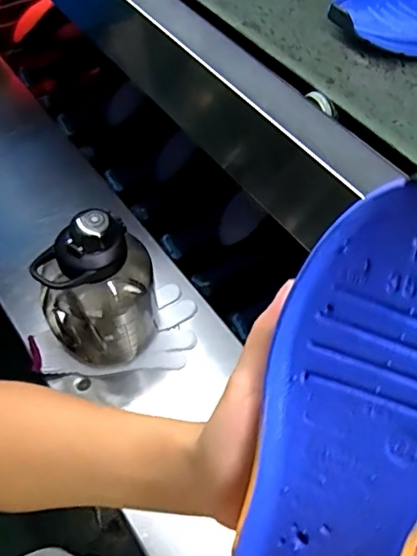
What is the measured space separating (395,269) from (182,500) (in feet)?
0.542

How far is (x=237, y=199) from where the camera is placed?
89.4cm

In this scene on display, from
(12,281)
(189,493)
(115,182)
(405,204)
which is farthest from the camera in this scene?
(115,182)

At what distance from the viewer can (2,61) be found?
3.842 ft

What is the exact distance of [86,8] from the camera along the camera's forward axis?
3.366ft

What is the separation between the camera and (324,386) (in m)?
0.229

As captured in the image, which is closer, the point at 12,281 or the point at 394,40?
the point at 394,40

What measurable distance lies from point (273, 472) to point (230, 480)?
0.064ft

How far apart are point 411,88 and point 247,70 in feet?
0.444

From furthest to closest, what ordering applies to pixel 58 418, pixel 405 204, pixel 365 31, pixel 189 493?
pixel 365 31 > pixel 58 418 > pixel 189 493 > pixel 405 204

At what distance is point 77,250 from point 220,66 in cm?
25.4

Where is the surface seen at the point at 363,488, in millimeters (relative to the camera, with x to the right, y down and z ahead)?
(64, 87, 222)

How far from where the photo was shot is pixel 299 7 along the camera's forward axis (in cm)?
48.7

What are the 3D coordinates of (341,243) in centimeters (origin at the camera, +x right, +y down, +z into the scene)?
(5.2, -1.4, 20.5)

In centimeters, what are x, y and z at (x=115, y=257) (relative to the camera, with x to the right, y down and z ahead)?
(-10.2, -2.3, 59.1)

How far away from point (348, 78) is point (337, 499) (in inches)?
12.71

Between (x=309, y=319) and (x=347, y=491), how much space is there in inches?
2.89

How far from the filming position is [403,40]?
16.47 inches

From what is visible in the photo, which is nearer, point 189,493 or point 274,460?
point 274,460

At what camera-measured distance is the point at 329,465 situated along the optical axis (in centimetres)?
23.0

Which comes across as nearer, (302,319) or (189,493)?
(302,319)

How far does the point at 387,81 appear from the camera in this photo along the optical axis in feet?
1.373

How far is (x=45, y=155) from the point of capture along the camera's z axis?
102.0 centimetres
